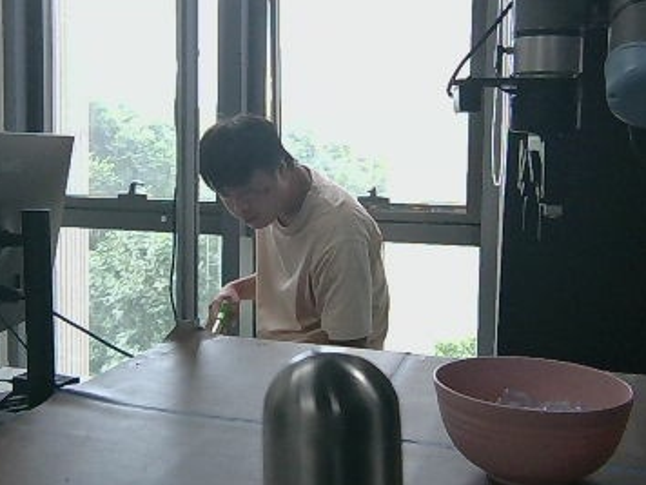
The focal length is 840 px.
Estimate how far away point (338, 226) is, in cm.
202.2
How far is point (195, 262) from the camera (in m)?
1.470
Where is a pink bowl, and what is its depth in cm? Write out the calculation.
Pixel: (528, 447)
Edges: (443, 422), (626, 422)
Size in the image = 626 − 443 = 183 px
Real size ≈ 17.1 cm
Distance = focal length × real size ÷ size in the image = 840 × 17.1 ÷ 183 = 78.5 cm
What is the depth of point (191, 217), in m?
1.460
